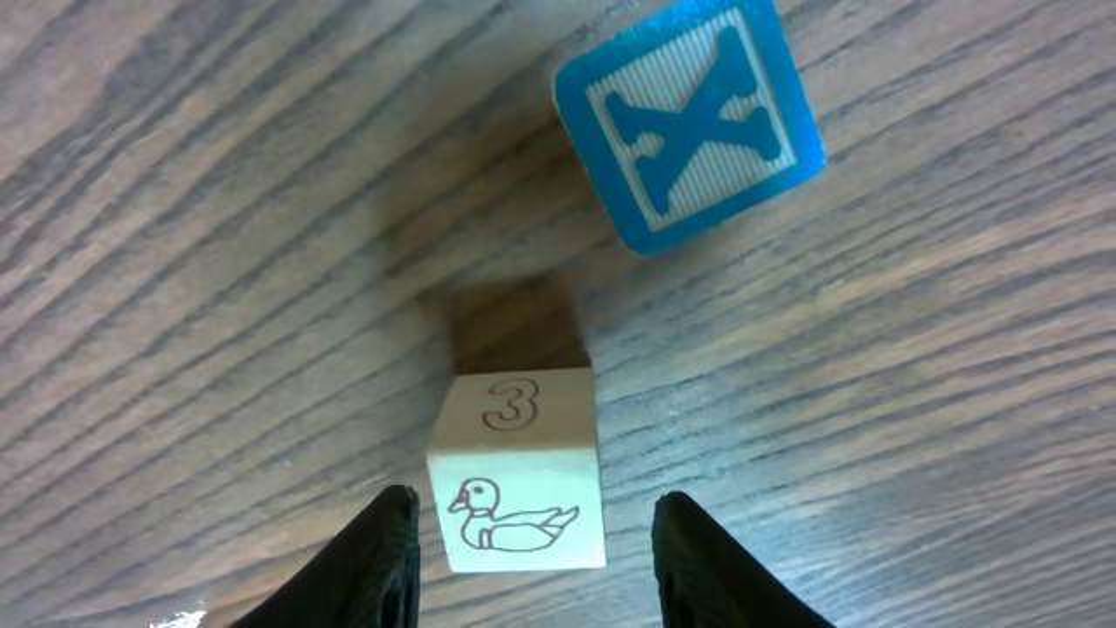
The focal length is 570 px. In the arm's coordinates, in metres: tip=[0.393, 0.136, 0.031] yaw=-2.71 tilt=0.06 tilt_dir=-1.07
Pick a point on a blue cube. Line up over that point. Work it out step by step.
Blue cube: pixel (684, 107)
Where the gripper would land: (552, 498)
Error right in the image: about 0.018 m
Error up in the image: about 0.065 m
Image right, in the arm's axes = (cos(yaw), sin(yaw)) = (cos(-2.71), sin(-2.71)) = (-0.908, -0.418)
Image up, in the arm's axes = (-sin(yaw), cos(yaw)) = (0.418, -0.908)
Move = error right * image right + error up * image up = 0.018 * (-0.908, -0.418) + 0.065 * (0.418, -0.908) = (0.011, -0.067) m
Goal = tip + move = (0.393, 0.136) + (0.011, -0.067) = (0.404, 0.069) m
Length of the move = sqrt(0.011^2 + (-0.067)^2) = 0.068 m
Lined up before moving (within 0.02 m)? 0.068 >= 0.02, so no
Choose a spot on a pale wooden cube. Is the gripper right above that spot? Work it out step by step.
Pale wooden cube: pixel (513, 464)
Where the gripper would land: (552, 498)
Error right in the image: about -0.007 m
Error up in the image: about 0.006 m
Image right, in the arm's axes = (cos(yaw), sin(yaw)) = (cos(-2.71), sin(-2.71)) = (-0.908, -0.418)
Image up, in the arm's axes = (-sin(yaw), cos(yaw)) = (0.418, -0.908)
Move = error right * image right + error up * image up = -0.007 * (-0.908, -0.418) + 0.006 * (0.418, -0.908) = (0.009, -0.003) m
Goal = tip + move = (0.393, 0.136) + (0.009, -0.003) = (0.402, 0.133) m
Length of the move = sqrt(0.009^2 + (-0.003)^2) = 0.009 m
Lined up (within 0.02 m)? 0.009 < 0.02, so yes
